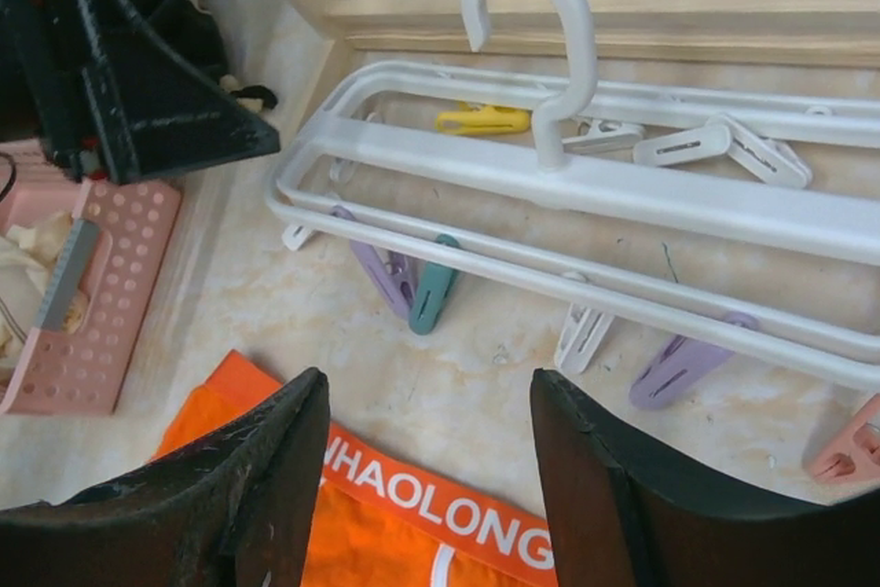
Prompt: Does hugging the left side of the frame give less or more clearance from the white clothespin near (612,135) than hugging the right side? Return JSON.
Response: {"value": "more"}

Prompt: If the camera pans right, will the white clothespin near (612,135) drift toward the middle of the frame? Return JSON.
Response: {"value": "yes"}

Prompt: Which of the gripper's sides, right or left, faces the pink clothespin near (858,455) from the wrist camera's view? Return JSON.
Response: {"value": "right"}

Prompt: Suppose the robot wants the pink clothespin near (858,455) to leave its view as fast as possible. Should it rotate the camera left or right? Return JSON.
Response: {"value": "left"}

